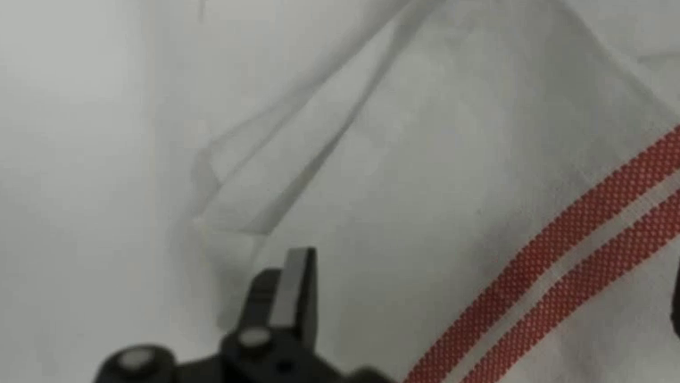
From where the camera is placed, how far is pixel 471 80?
19.5 cm

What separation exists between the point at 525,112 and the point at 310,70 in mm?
67

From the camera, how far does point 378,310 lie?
0.698 ft

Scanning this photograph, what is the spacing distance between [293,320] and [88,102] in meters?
0.123

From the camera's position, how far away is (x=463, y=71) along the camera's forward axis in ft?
0.639

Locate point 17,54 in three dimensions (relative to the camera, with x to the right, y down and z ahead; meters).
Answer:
(-0.099, -0.042, 0.207)

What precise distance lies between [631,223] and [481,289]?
0.049 meters

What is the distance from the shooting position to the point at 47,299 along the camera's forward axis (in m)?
0.227

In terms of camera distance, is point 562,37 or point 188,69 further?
point 188,69

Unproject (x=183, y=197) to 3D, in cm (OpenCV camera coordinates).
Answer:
(-5.1, 0.2, 21.8)

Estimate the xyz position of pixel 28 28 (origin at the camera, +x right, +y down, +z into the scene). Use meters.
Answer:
(-0.095, -0.050, 0.205)

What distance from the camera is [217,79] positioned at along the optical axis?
208mm

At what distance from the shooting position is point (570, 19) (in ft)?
0.591

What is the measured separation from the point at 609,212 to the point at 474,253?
0.042 m

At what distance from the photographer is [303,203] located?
0.211m

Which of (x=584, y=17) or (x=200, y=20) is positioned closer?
(x=584, y=17)

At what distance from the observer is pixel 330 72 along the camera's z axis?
8.15 inches

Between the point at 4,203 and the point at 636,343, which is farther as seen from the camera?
the point at 4,203

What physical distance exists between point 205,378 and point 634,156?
133mm

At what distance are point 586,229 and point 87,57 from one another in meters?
0.160

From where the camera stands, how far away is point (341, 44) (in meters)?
0.204
